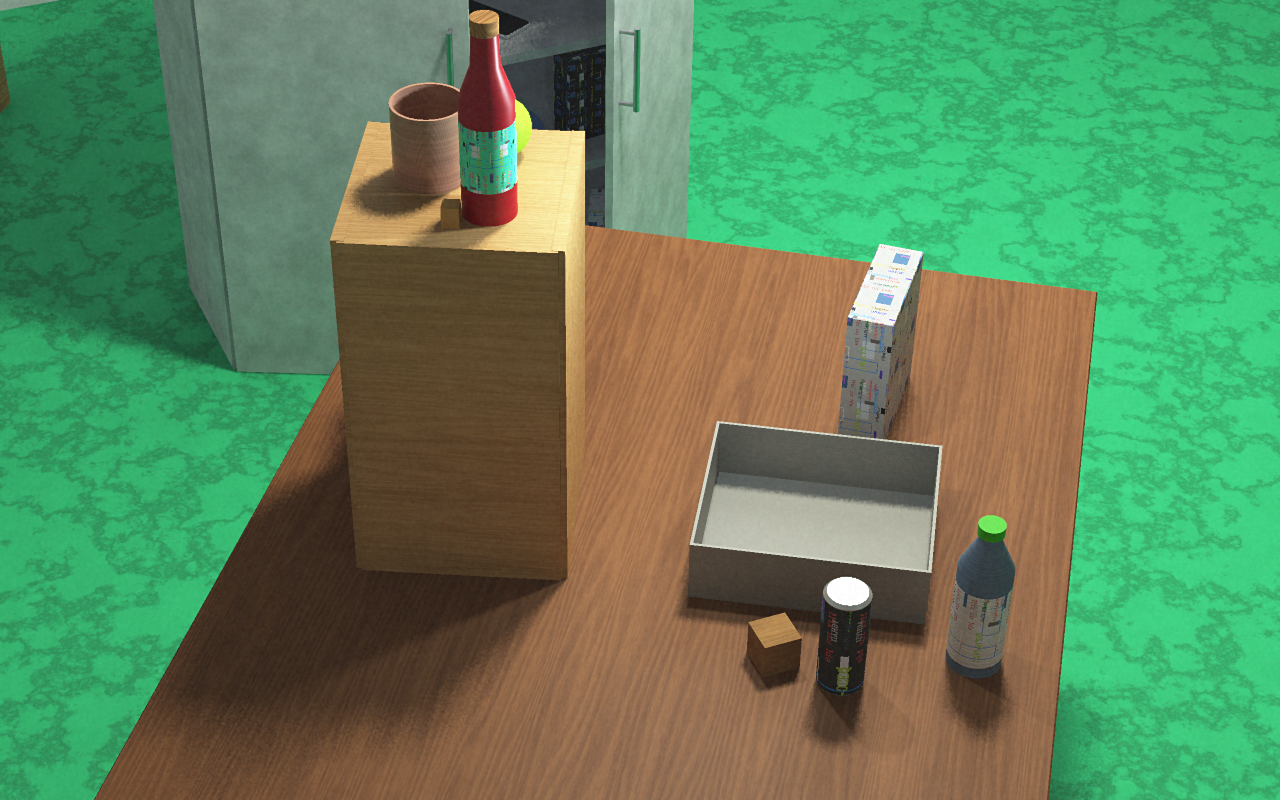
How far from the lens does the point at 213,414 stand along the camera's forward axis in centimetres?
397.6

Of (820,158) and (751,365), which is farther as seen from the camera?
(820,158)

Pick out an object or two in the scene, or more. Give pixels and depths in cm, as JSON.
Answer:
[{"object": "block", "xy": [450, 213], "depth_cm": 234.9}, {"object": "box", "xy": [880, 343], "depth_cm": 270.2}]

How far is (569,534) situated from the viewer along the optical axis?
8.523 feet

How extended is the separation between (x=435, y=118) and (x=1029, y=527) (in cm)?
86.6

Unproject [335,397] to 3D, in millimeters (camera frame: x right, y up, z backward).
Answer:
(-392, 3, -2875)

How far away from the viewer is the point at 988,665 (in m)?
2.470

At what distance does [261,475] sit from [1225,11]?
2.703 meters

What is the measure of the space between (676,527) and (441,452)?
33.6 cm

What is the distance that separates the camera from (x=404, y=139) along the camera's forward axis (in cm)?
238.1

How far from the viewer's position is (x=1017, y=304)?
3.066 metres

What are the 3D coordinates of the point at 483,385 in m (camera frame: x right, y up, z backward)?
(-0.171, 0.016, -2.436)

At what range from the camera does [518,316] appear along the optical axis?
2377mm

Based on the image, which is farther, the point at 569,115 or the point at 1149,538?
the point at 569,115

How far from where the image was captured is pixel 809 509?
2704 millimetres

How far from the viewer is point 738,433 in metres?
2.719

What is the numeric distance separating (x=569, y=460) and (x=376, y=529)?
0.784 feet

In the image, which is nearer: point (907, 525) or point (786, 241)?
point (907, 525)
